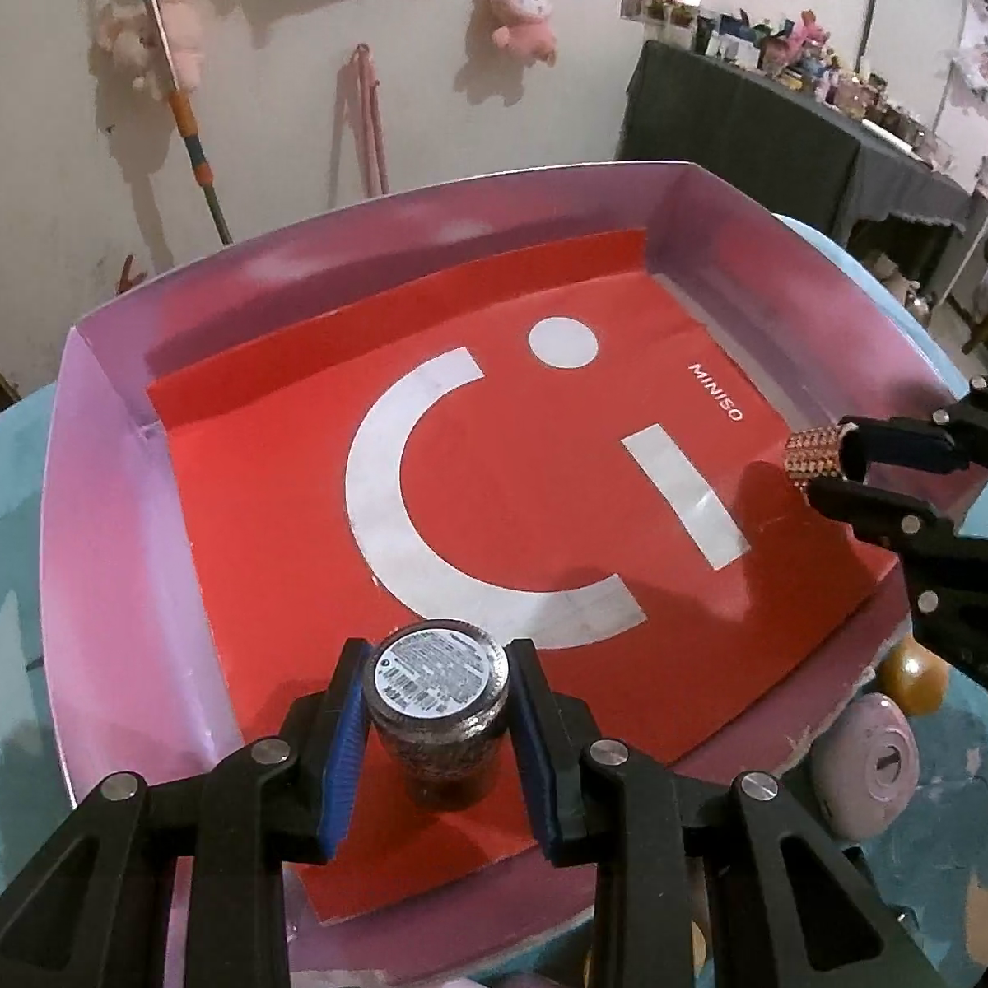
6 centimeters: is the small glitter-filled bottle near (438,678) wider than that?
a: No b: Yes
a

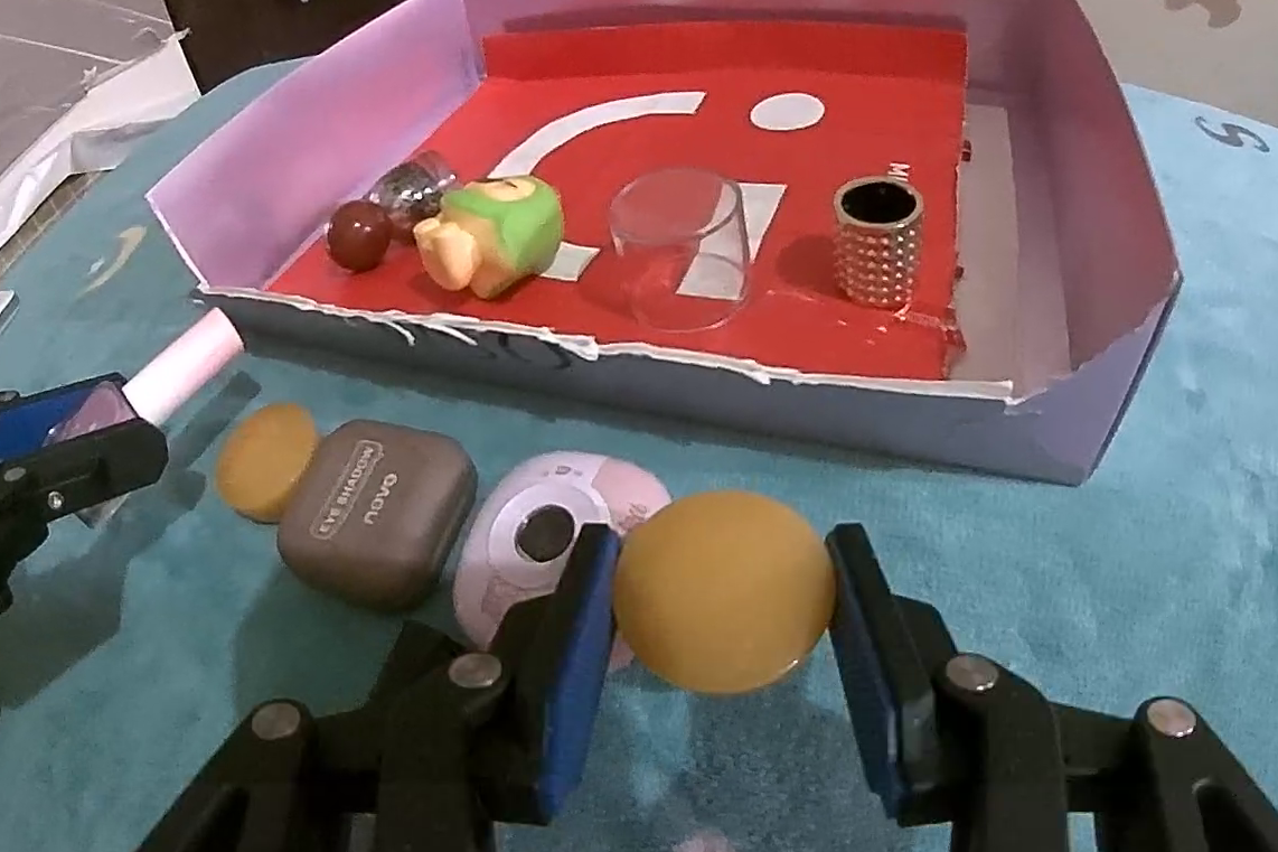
4 centimeters: is the metal cylinder near (875,211) wider than that?
a: Yes b: No
b

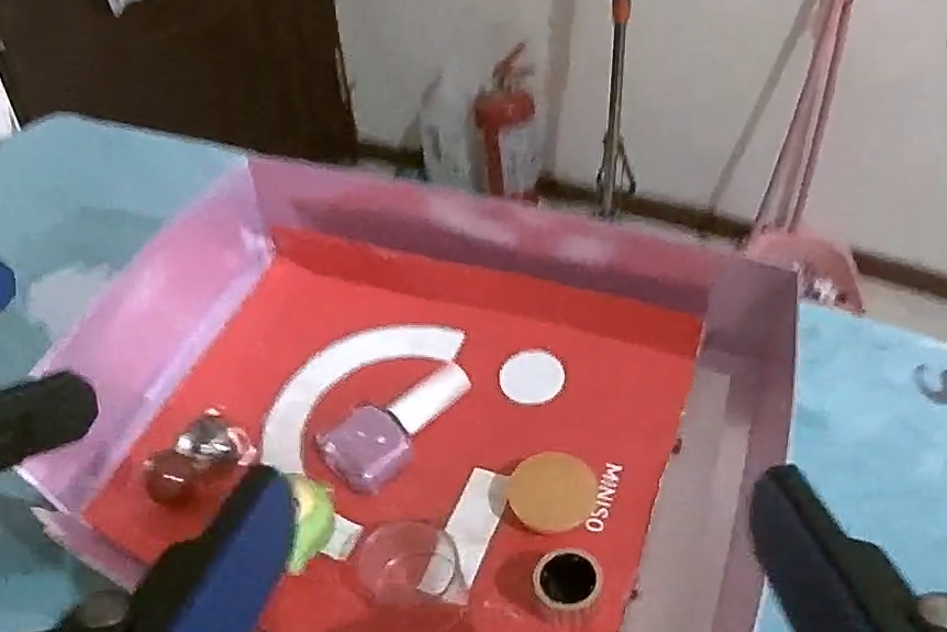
2.1 centimeters: is the yellow disc near (552,490) wider than that?
a: Yes b: No
a

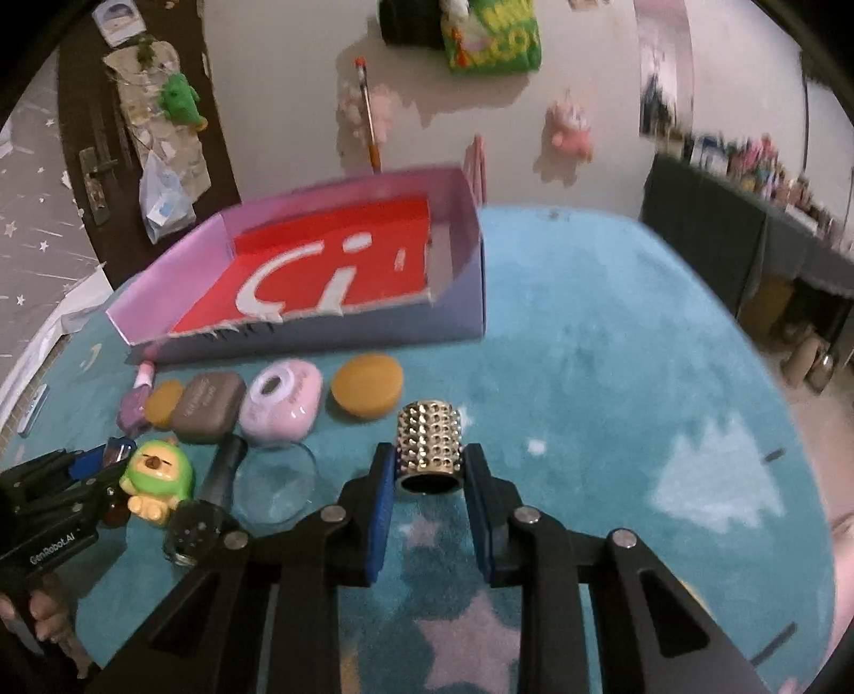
5 centimeters: is the studded cylinder wider than that?
a: No b: Yes
a

